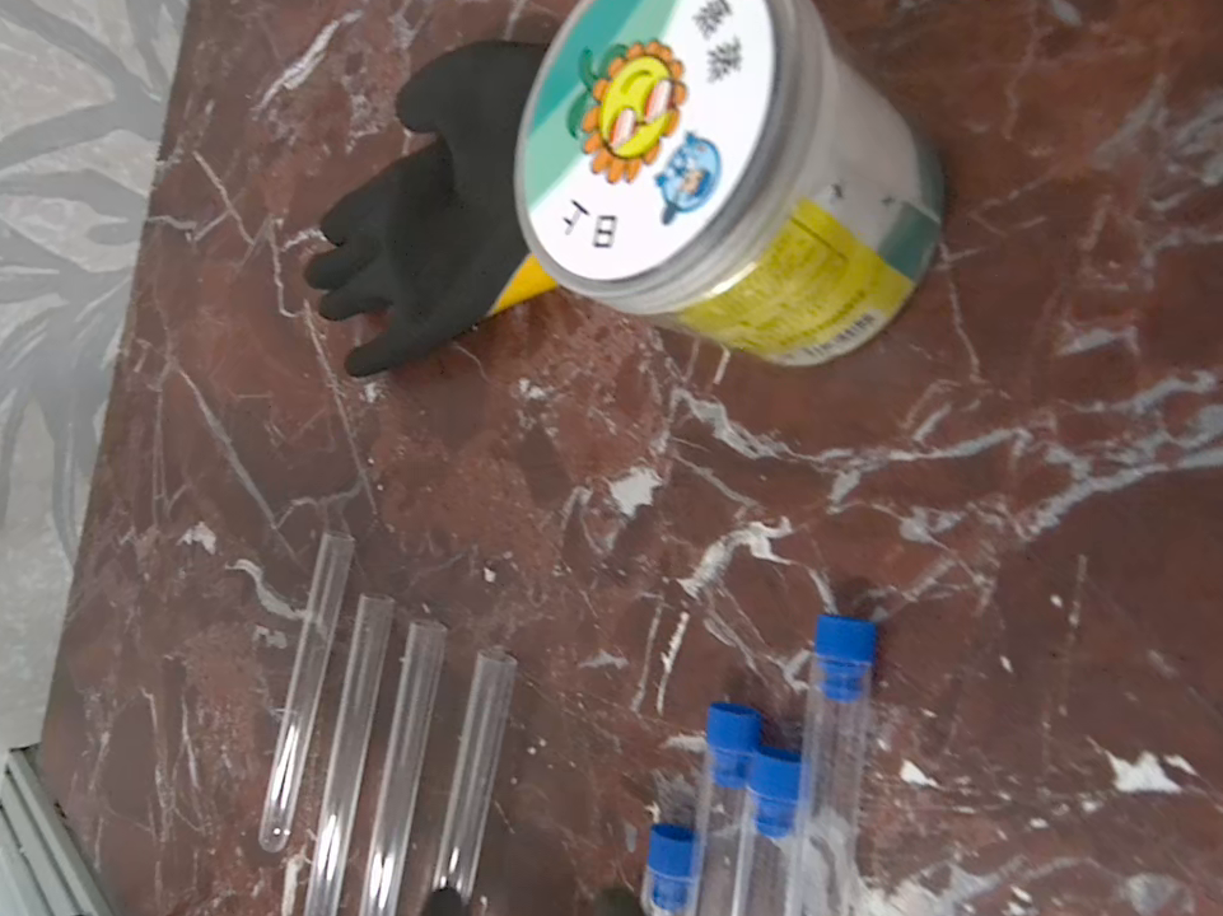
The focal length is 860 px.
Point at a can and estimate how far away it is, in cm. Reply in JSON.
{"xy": [726, 177], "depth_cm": 18.5}
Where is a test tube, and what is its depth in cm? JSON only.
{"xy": [327, 590], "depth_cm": 42.6}
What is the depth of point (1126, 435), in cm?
20.0
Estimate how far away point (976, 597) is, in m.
0.218
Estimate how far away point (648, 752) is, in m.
0.282
